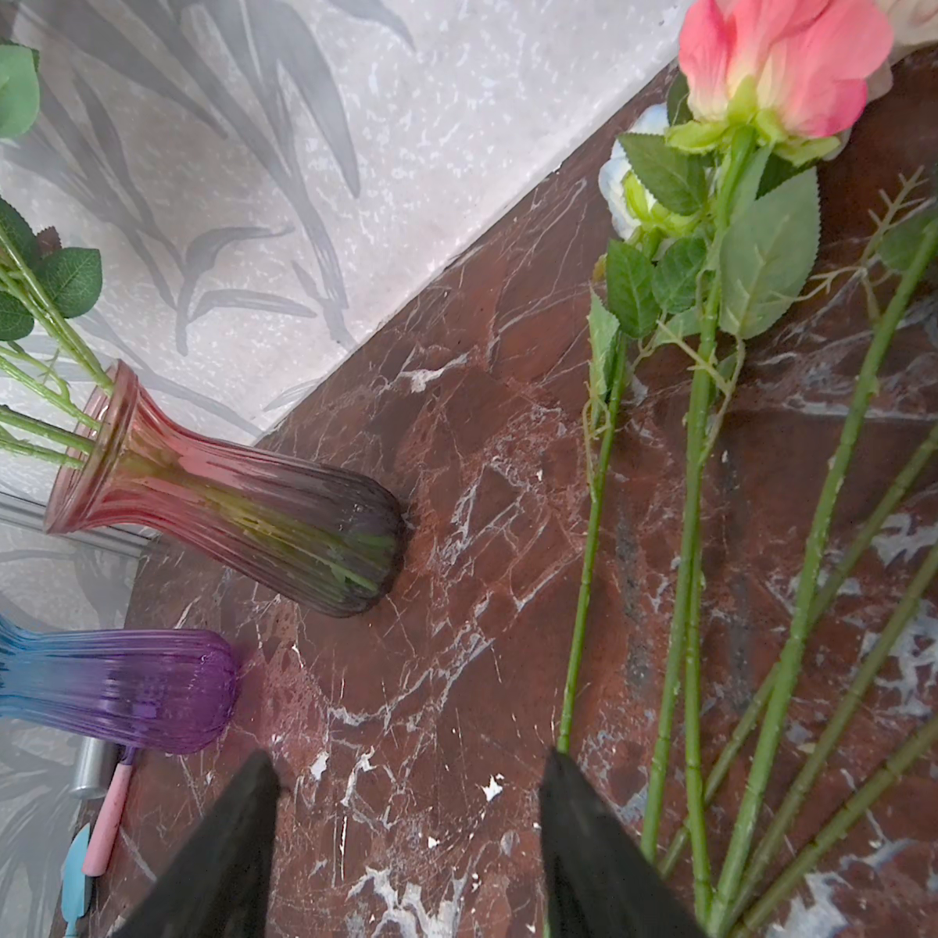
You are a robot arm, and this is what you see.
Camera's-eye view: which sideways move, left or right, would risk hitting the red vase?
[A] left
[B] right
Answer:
A
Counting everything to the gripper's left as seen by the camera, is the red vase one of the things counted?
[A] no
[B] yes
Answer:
B
